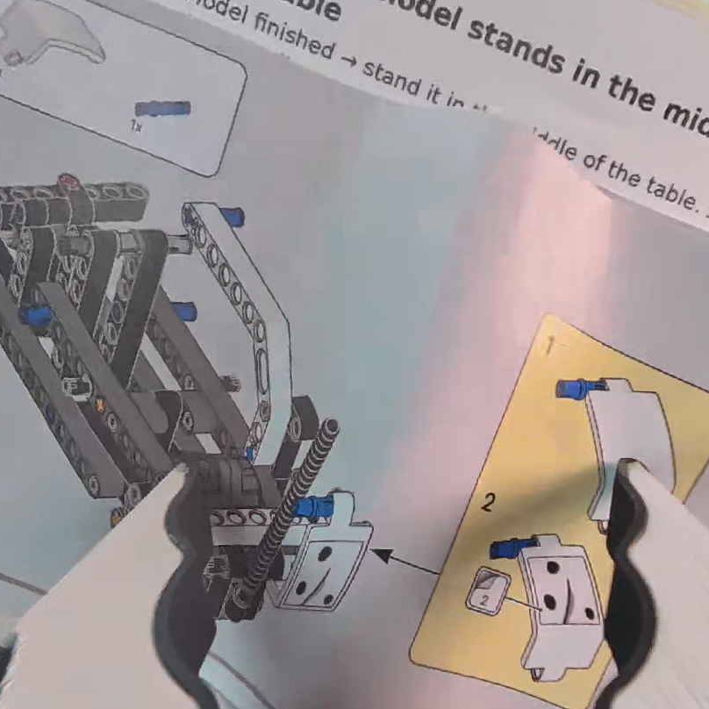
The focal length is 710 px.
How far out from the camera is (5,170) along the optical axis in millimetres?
158

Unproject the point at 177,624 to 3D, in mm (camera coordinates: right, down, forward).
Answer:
(-24, 37, 90)

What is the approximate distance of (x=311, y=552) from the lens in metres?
0.14

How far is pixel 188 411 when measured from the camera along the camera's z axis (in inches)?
5.90

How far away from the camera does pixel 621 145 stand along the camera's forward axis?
14.8 centimetres

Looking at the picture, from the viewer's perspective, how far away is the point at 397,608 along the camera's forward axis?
14.1 centimetres

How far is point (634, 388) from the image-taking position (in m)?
0.14

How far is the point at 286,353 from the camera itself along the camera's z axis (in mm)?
149

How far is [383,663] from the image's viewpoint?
0.14 meters

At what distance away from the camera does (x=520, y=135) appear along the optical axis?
0.488 ft
